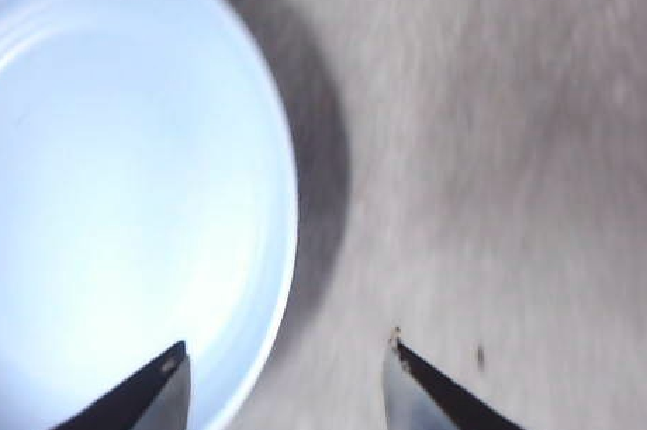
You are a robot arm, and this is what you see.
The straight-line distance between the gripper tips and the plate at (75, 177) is 0.171 m.
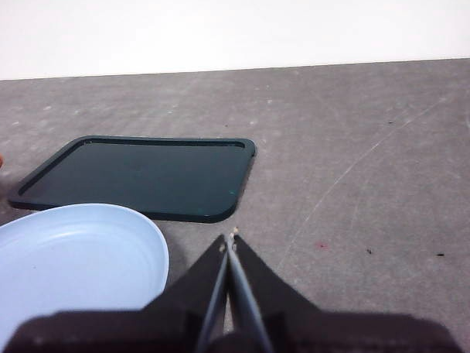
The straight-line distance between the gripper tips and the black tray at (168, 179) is 0.280 m.
